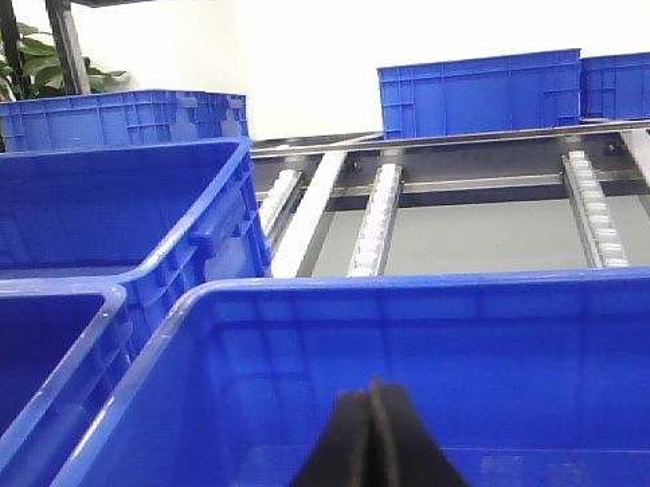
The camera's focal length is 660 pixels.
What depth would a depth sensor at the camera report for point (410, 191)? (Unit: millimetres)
~1122 mm

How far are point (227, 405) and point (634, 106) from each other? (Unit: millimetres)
~1512 mm

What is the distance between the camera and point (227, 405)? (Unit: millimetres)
~522 mm

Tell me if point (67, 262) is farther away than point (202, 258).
yes

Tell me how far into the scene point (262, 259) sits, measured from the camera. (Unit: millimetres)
~801 mm

